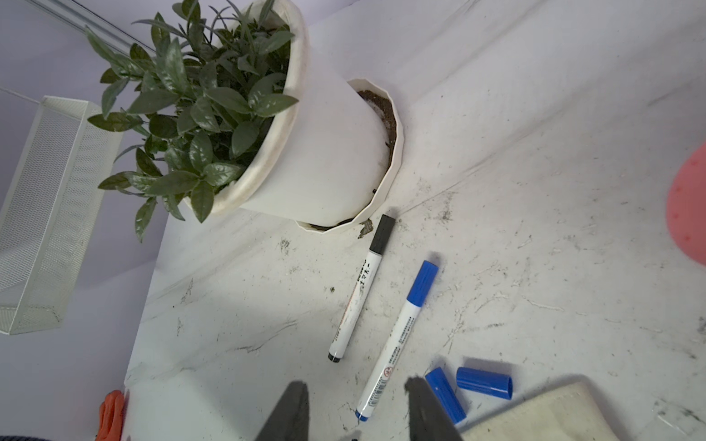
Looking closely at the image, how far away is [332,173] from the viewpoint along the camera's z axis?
250 millimetres

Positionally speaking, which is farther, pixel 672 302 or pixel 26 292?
pixel 26 292

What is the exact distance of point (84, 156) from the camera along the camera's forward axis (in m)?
0.461

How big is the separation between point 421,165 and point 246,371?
31.0 cm

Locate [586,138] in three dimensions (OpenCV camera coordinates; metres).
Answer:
(0.159, -0.053, 0.208)

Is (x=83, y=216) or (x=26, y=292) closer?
(x=26, y=292)

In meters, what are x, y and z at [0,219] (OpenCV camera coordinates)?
(-0.563, -0.001, 0.488)

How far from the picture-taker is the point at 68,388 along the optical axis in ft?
1.892

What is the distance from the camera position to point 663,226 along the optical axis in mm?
176

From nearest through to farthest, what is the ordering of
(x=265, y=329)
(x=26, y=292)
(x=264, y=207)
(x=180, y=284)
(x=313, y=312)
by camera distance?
(x=264, y=207), (x=313, y=312), (x=265, y=329), (x=26, y=292), (x=180, y=284)

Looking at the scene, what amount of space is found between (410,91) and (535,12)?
0.115 m

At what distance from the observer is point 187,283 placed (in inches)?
20.77

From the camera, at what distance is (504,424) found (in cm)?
19.7

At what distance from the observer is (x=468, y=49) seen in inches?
11.00

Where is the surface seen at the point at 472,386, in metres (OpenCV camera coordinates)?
(0.082, 0.106, 0.208)

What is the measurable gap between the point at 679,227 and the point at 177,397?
1.948ft

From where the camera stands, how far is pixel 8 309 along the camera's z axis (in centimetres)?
48.1

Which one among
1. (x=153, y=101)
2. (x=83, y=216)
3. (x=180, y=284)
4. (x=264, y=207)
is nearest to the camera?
(x=153, y=101)

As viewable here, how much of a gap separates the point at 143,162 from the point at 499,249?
267mm

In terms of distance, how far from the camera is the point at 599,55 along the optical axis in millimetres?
213

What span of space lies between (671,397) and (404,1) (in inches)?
15.13

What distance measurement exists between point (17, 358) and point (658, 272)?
0.849 meters

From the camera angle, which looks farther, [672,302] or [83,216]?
[83,216]
